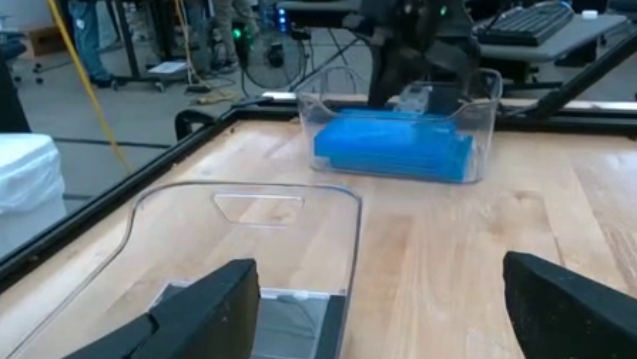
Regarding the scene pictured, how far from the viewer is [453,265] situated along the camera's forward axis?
438 millimetres

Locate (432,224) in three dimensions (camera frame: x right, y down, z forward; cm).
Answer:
(12.7, 5.0, 50.9)

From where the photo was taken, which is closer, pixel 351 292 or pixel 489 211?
pixel 351 292

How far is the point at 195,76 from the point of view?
471.0cm

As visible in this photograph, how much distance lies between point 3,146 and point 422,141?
1688 mm

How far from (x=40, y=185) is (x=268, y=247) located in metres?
1.537

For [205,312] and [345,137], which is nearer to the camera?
[205,312]

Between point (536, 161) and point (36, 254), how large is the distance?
2.070 feet

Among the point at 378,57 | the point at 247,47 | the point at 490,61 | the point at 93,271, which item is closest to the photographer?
the point at 93,271

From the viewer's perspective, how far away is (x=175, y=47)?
4.844 m

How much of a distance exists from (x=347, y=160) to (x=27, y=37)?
5972 mm

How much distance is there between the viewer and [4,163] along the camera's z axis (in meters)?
1.599

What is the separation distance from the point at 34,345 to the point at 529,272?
16.82 inches

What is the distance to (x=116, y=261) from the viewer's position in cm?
49.5

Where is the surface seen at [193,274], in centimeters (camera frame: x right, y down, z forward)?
(-12.5, 9.5, 46.4)

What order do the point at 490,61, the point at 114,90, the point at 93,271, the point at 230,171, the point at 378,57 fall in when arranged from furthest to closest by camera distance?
the point at 114,90, the point at 490,61, the point at 230,171, the point at 378,57, the point at 93,271

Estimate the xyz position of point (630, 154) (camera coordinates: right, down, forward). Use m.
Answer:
(0.437, -0.035, 0.626)

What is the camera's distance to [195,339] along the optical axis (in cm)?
7.1

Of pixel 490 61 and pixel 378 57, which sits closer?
pixel 378 57

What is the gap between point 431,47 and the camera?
53.4 centimetres

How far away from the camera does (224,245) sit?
19.93 inches

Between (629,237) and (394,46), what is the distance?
0.328 m

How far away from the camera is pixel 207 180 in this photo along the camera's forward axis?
0.669 metres
